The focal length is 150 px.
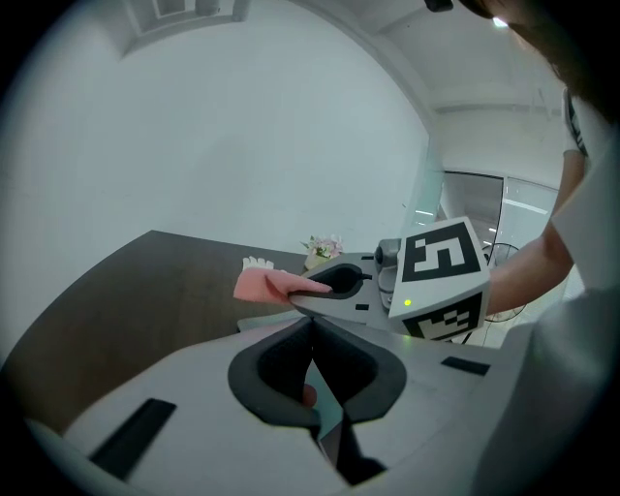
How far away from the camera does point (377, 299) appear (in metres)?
0.121

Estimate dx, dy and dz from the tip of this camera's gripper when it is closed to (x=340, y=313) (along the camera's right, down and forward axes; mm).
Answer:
(19, 8, 20)

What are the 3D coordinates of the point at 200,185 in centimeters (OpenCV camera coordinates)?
(-49.1, -27.3, 52.3)

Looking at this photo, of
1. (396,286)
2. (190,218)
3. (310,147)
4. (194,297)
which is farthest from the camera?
(310,147)

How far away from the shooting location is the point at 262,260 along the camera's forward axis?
0.572m

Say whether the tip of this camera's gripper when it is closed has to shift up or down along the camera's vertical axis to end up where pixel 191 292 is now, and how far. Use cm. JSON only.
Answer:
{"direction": "down", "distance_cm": 4.7}

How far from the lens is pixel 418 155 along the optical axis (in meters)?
1.337

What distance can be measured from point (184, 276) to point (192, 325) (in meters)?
0.173

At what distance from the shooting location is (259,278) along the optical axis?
15.6 centimetres

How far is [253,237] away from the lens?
713 millimetres

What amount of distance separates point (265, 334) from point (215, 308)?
0.257 m

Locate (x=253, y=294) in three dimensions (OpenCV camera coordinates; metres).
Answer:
(-0.064, 0.051, 0.150)

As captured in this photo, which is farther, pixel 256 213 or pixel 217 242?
pixel 256 213

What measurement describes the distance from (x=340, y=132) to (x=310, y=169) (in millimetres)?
345

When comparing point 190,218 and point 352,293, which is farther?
point 190,218

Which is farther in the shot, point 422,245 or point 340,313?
point 340,313

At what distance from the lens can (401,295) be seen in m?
0.079

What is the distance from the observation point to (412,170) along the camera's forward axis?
51.72 inches

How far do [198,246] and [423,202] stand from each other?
233.2cm

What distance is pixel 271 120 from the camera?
577 mm

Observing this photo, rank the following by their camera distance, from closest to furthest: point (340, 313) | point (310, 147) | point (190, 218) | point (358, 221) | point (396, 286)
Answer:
point (396, 286)
point (340, 313)
point (190, 218)
point (310, 147)
point (358, 221)

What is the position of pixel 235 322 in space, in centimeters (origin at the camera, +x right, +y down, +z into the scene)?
(-14.6, 14.3, 24.5)

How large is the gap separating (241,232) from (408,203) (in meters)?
1.651

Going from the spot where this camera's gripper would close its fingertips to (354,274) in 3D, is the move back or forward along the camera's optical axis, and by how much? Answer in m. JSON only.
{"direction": "forward", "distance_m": 0.053}

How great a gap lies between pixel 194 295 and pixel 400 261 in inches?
14.71

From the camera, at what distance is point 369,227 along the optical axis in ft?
3.778

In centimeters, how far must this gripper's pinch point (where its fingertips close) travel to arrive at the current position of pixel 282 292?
7.1
